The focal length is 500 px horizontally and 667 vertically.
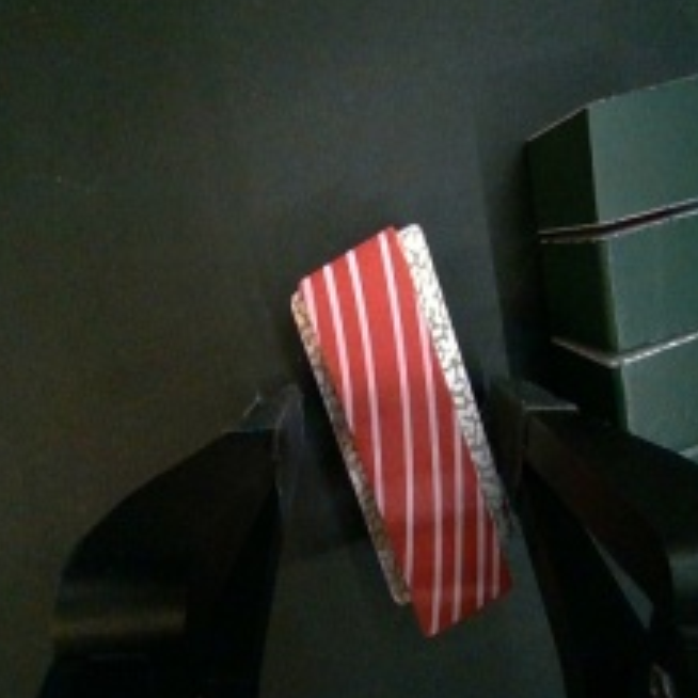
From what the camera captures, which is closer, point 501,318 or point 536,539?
point 536,539

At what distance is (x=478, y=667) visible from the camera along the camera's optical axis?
0.17 meters

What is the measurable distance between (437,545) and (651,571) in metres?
0.06

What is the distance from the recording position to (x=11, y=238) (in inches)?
6.03

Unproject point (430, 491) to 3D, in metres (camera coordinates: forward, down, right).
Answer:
(0.130, 0.028, 0.021)

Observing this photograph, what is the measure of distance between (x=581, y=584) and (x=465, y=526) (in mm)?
31

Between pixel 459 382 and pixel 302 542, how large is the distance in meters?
0.07

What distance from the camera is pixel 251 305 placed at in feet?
0.52

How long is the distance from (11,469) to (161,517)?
0.339ft

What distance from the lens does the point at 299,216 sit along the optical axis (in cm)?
15.7

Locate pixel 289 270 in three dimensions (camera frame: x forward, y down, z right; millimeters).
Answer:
(158, -18, -18)

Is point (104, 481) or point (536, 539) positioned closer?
point (536, 539)

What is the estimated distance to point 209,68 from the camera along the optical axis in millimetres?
153

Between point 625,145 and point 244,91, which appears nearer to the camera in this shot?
point 625,145

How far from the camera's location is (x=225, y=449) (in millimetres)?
106

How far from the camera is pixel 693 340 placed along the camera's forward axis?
12.4cm

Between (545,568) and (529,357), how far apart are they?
0.210ft

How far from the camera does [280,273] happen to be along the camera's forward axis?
6.21 inches

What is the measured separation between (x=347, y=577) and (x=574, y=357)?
0.289 feet

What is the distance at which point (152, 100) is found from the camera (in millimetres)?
153

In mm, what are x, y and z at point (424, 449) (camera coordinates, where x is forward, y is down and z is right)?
(129, 19, 19)
